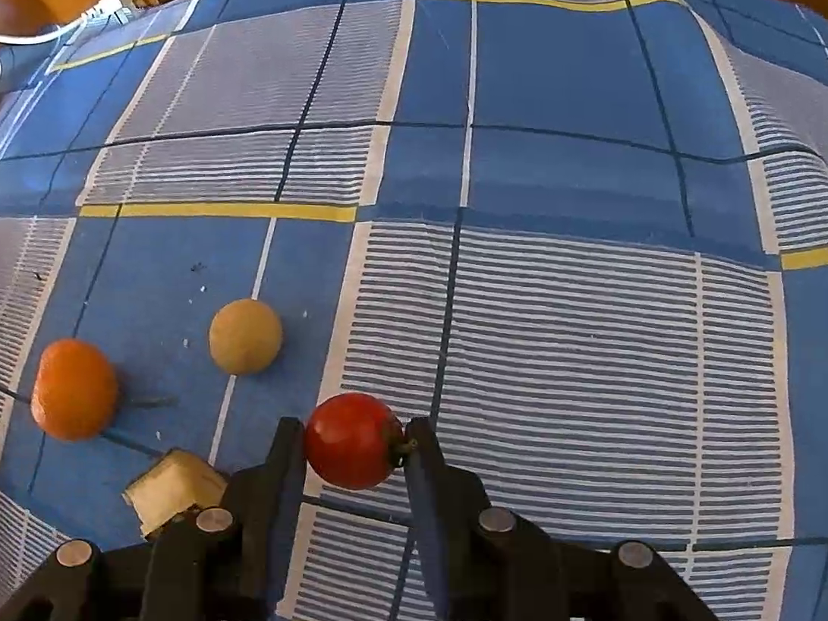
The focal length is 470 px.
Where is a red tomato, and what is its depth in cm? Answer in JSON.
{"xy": [353, 445], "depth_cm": 10.6}
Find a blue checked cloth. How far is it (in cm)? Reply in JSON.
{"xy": [592, 346], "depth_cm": 14.1}
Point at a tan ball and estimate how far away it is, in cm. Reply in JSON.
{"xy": [244, 336], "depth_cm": 15.4}
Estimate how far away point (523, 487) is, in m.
0.130
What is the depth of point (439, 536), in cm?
7.6
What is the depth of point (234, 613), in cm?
6.3
